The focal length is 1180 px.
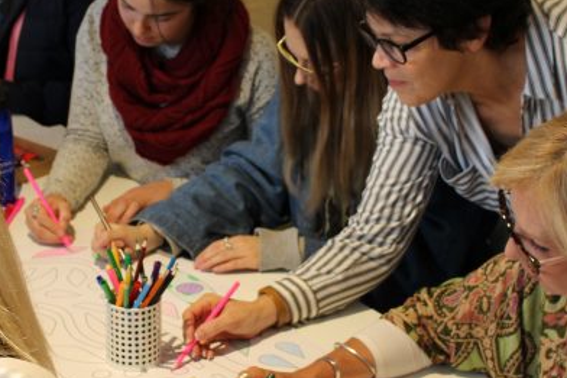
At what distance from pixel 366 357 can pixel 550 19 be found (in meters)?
0.68

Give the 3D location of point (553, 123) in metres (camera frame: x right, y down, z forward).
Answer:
(0.37, -0.09, 1.65)

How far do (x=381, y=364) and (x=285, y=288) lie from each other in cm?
27

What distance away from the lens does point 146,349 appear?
196 centimetres

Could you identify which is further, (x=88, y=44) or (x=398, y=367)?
(x=88, y=44)

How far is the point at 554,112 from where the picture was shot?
2.12 meters

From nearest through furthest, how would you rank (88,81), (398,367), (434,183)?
1. (398,367)
2. (434,183)
3. (88,81)

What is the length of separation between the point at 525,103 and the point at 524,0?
7.1 inches

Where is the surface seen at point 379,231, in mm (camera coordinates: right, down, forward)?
(181, 79, 2251)

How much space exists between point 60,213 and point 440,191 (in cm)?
79

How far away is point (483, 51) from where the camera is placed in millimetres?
2073

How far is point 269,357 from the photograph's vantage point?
203 cm

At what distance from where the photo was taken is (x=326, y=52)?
2.32 m

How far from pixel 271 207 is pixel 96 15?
0.72 metres

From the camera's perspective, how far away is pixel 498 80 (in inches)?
83.7

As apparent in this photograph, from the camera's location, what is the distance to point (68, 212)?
8.16ft

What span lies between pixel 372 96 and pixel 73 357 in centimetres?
81

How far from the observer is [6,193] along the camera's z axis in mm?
2581

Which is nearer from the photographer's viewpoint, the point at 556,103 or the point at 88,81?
the point at 556,103

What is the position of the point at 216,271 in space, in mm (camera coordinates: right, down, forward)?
(-132, 162, 2322)

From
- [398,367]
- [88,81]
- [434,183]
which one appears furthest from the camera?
[88,81]

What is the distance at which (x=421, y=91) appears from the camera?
6.73ft

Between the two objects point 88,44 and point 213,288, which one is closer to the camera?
point 213,288
